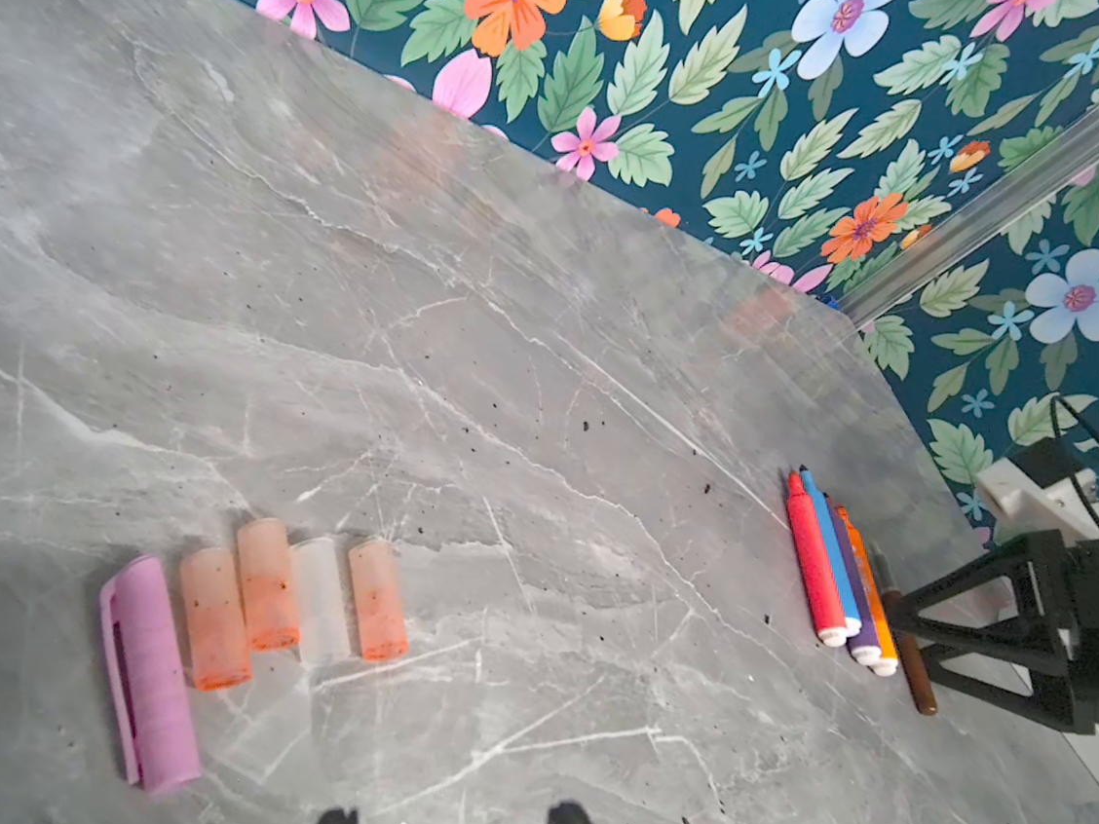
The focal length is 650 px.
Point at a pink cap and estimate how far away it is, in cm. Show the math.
Pixel: (134, 599)
Endpoints: (126, 567), (166, 790)
Span in the image = √((166 − 126)² + (790 − 567)²) = 227 px
Physical span ≈ 5.6 cm
Depth = focal length × physical span / span in the image = 650 × 5.6 / 227 = 16.0 cm
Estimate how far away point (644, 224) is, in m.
0.548
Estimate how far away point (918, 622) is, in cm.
37.7
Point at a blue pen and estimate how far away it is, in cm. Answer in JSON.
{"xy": [822, 509], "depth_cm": 44.0}
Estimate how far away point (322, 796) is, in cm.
19.1
